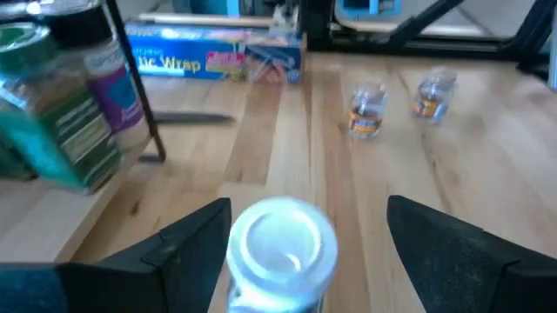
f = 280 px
In an upside-down mirrored copy of this picture, flipped only top to bottom, which half holds the green-labelled jar near (55,127): right or left? left
If you listed the objects in the order a Hebrew reader scans a line, which comes last, the smooth round lid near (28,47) or the white-lidded jar near (283,248)? the smooth round lid
If a zoomed-in crop is centered on the white-lidded jar near (283,248) and I want it on the green-labelled jar near (55,127) instead, which way do I slide the crop, left or right? left
A helper must lay a rope straight from the camera to one object. Which requires the longest rope, the green-labelled jar near (55,127) or the white-lidded jar near (283,248)? the green-labelled jar
If the gripper must move toward the smooth round lid, should it shift right or left in this view? left
